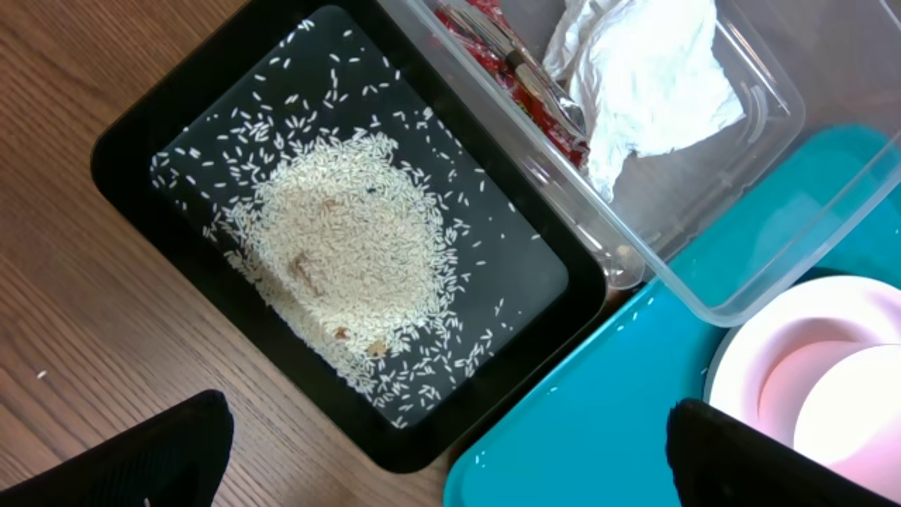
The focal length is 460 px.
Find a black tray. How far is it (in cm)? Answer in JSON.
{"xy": [401, 449], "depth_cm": 31.1}
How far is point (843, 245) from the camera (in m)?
0.338
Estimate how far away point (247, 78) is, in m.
0.290
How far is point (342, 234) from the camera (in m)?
0.305
